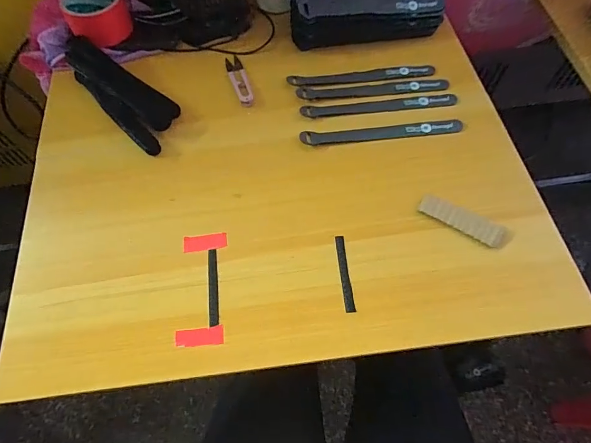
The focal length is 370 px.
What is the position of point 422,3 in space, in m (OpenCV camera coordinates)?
(0.169, -0.292, 0.526)

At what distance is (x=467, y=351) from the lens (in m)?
0.78

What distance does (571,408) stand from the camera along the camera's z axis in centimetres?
84.7

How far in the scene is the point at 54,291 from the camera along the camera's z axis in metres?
0.39

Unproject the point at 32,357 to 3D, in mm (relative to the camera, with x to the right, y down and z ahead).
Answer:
(-272, 141, 358)

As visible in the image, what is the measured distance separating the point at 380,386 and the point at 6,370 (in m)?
0.43

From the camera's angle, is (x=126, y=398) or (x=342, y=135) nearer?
(x=342, y=135)

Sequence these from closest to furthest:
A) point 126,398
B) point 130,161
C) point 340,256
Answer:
1. point 340,256
2. point 130,161
3. point 126,398

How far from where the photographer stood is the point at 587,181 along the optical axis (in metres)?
0.96

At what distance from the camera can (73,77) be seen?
0.52m

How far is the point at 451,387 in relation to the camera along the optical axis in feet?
1.50

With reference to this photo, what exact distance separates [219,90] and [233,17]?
0.462ft

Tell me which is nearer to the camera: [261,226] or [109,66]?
[261,226]

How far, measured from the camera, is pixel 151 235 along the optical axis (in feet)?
1.38

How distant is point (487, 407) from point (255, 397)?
2.069ft

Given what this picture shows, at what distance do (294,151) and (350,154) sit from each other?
0.223ft

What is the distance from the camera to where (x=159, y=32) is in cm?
55.4

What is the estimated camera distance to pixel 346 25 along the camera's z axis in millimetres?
525

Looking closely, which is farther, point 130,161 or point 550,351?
point 550,351

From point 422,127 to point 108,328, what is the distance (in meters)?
0.44

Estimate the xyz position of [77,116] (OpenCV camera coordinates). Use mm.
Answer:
(-294, -141, 482)

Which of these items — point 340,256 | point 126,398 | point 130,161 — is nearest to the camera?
point 340,256

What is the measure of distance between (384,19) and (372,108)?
0.435 ft
